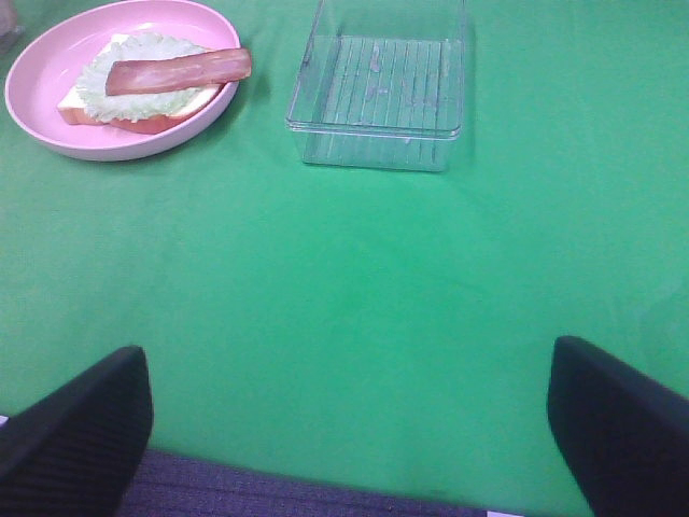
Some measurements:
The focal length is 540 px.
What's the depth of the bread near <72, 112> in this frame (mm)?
450 mm.
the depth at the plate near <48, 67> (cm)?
Its depth is about 50.2 cm.
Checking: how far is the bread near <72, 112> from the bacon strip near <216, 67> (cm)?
It comes to 12.6 cm.
